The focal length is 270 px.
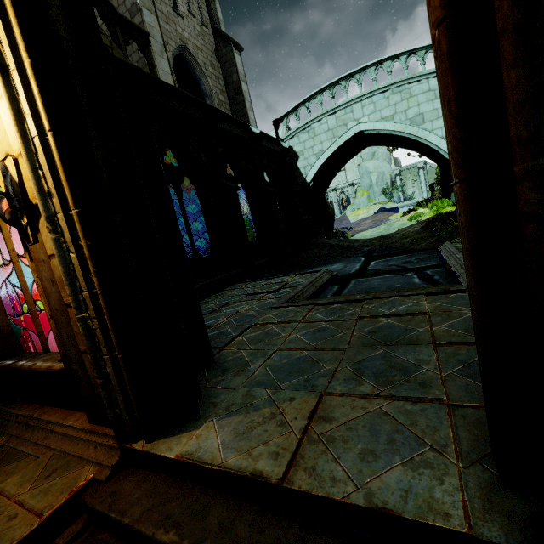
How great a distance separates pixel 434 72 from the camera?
11680 millimetres

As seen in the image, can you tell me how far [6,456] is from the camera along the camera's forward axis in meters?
2.52

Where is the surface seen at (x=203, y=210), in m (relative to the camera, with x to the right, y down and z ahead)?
(-2.35, -2.12, 9.35)

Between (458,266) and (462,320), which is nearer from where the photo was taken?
(462,320)

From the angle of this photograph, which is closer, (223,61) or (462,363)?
(462,363)

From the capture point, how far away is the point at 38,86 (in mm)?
1688

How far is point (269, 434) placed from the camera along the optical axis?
1.77 metres

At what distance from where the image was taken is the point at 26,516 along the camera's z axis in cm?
176

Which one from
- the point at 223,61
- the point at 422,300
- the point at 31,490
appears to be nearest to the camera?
the point at 31,490

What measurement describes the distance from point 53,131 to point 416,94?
48.9 feet

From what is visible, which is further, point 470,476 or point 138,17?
point 138,17

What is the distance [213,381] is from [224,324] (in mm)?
1963

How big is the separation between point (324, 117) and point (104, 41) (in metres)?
10.6

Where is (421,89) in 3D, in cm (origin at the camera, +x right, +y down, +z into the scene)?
(663, -811, 1209)

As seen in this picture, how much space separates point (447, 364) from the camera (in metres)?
2.11

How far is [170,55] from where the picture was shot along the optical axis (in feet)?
40.3

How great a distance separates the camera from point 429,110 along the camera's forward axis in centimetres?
1212

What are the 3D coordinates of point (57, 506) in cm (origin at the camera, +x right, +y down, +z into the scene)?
(-140, 153, 178)

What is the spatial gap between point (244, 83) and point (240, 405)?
18.3m

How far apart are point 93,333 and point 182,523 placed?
4.27 feet

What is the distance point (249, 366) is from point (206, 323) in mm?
2250

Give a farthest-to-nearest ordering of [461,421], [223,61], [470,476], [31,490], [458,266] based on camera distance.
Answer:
[223,61]
[458,266]
[31,490]
[461,421]
[470,476]

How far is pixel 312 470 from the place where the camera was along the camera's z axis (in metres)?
1.46
